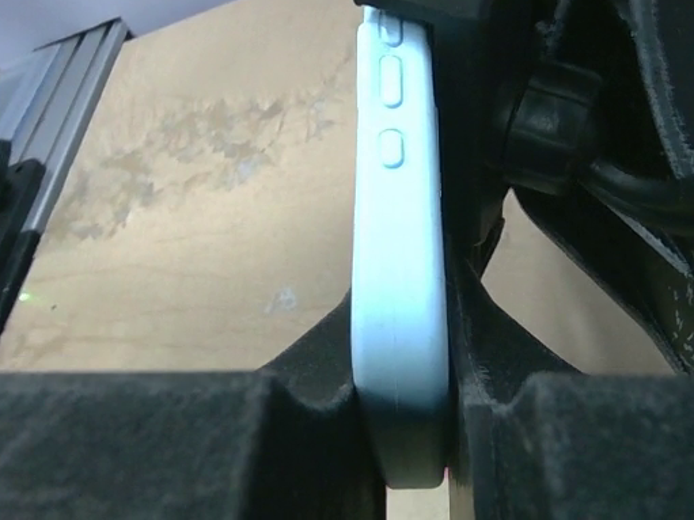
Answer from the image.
How long is the phone at (399, 346) please in meters?
=> Estimated 0.074 metres.
Could you tell me the width of the phone at (399, 346) in meters?
=> About 0.012 metres, judging by the image.
What's the z-distance of the phone at (399, 346) from the camera in meters?
=> Approximately 0.071 metres.
